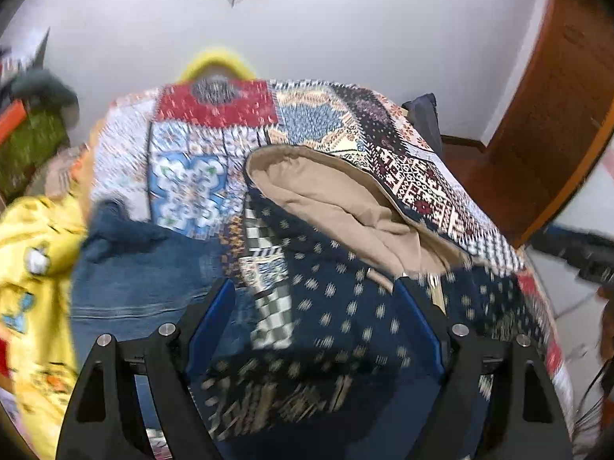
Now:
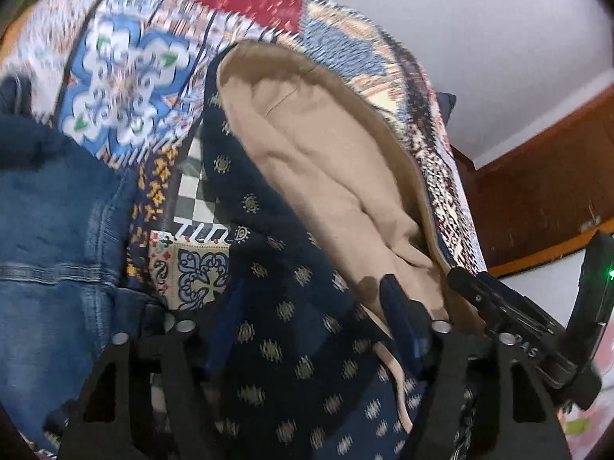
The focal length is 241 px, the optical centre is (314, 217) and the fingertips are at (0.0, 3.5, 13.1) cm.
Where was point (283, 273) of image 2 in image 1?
[308, 250]
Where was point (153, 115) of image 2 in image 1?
[214, 205]
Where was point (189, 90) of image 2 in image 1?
[230, 184]
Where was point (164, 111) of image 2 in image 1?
[220, 201]
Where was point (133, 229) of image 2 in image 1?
[224, 267]
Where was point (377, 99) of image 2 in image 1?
[341, 145]
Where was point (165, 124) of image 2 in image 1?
[225, 207]
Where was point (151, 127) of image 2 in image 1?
[217, 212]
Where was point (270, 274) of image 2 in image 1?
[305, 255]
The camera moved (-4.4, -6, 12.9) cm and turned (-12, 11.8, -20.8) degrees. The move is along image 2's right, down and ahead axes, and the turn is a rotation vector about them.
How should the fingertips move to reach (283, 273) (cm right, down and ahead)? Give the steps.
Same point in image 1: (308, 250)
Lens distortion: small
Corrected for the turn = (308, 250) rotated by (12, -11.8, 20.8) degrees = (256, 187)
Parallax in y = 187 - 273 = -86 px
Pixels from centre = 187 - 217 = -30 px
Depth = (focal length * move down - pixels from centre * move ahead) / parallax = (241 * (-6) - (-30) * 12.9) / (-86) = (-1446 - (-387)) / (-86) = -1059 / (-86) = 12.3 cm
Right of the camera = (x - centre x) * depth / focal length = (283 - 314) * 12.3 / 241 = -1.6 cm
Down from the camera = (y - centre y) * depth / focal length = (273 - 217) * 12.3 / 241 = 2.9 cm
From the fingertips = (right, down, depth) - fingertips = (-1.6, 2.9, 12.3) - (0.0, 3.5, 13.1) = (-1.6, -0.6, -0.8) cm
Would the fingertips close on that exact spot? yes
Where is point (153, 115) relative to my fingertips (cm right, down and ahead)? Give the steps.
Same point in image 1: (214, 205)
Lens distortion: too large to triangulate
Depth by eye ~ 16.6 cm
Right of the camera ~ -14.4 cm
Down from the camera ~ -9.1 cm
From the fingertips = (right, down, depth) - fingertips = (-14.4, -9.1, 16.6) - (0.0, 3.5, 13.1) = (-14.4, -12.6, 3.5) cm
Would the fingertips close on that exact spot? no
